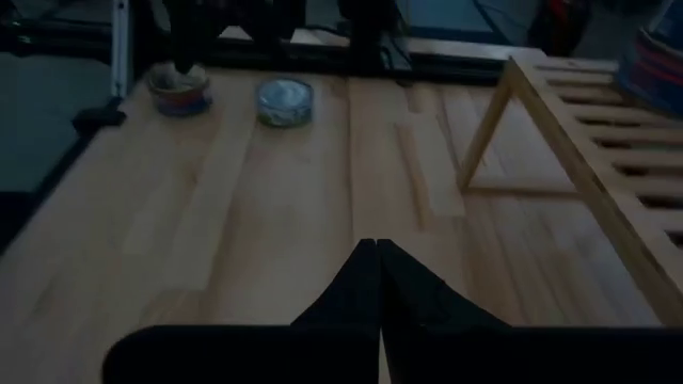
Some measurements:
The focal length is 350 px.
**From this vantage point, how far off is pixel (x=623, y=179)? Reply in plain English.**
Maybe 21.2 centimeters.

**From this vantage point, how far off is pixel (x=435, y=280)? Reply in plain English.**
Maybe 7.7 centimeters.

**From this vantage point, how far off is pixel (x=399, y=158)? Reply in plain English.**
Maybe 46.6 centimeters.

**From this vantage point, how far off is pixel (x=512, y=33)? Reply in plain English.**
Maybe 273.2 centimeters.

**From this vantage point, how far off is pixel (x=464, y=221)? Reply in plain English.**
Maybe 39.9 centimeters.

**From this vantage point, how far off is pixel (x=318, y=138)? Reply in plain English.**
Maybe 48.3 centimeters.

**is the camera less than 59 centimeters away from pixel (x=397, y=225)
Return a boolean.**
True

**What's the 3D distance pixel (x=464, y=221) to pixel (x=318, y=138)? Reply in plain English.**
It's about 22.3 centimeters.

